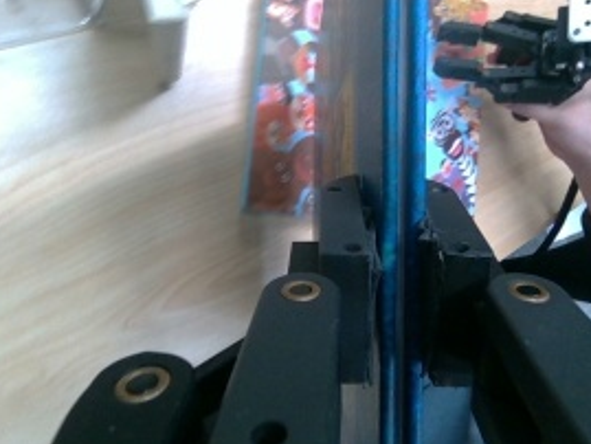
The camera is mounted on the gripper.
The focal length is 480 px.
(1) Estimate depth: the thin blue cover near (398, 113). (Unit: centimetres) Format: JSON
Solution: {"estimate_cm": 8.6}
